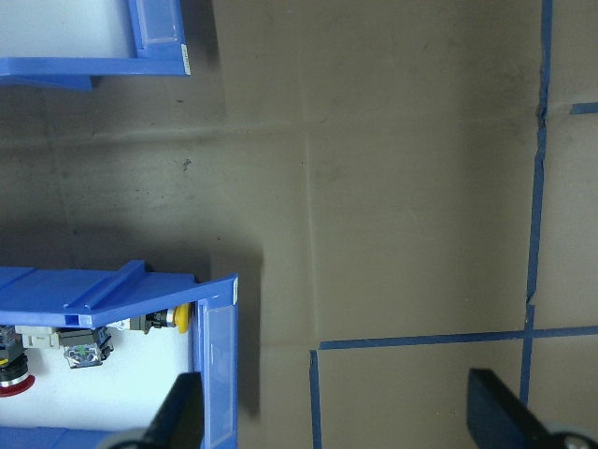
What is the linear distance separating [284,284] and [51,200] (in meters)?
0.257

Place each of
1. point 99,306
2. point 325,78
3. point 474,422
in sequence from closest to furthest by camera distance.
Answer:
point 474,422, point 99,306, point 325,78

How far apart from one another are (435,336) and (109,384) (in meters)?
0.364

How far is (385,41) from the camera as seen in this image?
1.344ft

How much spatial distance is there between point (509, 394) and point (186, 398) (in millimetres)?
95

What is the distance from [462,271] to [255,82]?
289 mm

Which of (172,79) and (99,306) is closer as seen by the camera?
(99,306)

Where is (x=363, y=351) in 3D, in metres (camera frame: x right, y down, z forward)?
(0.067, 0.142, 0.482)

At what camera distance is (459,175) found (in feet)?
1.435

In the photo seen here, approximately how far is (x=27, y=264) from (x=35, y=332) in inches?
3.42

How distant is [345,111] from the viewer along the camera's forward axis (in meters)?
0.424

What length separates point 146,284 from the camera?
16.41 inches

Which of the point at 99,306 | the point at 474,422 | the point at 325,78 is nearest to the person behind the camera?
the point at 474,422

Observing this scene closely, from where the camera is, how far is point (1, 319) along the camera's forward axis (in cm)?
33.0

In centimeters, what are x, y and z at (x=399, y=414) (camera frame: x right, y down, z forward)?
(11.2, 22.1, 49.9)

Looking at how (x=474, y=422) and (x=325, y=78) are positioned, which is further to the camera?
(x=325, y=78)

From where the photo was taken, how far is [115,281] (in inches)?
15.50

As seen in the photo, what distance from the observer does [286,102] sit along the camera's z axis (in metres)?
0.423

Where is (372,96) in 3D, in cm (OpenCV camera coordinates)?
(6.8, -12.4, 42.1)

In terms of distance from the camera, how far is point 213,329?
15.92 inches

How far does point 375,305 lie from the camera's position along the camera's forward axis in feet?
1.540

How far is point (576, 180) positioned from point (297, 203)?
28.5 centimetres
